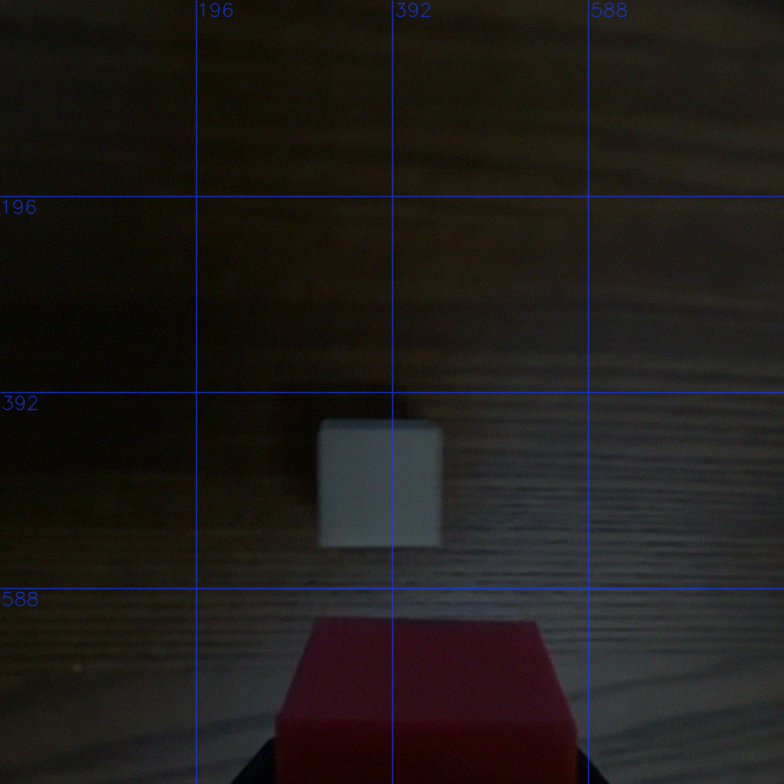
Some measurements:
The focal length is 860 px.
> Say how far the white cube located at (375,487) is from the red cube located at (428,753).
~114mm
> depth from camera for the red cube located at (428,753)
~81mm
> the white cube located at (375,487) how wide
~28mm
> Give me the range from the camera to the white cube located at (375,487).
~191mm
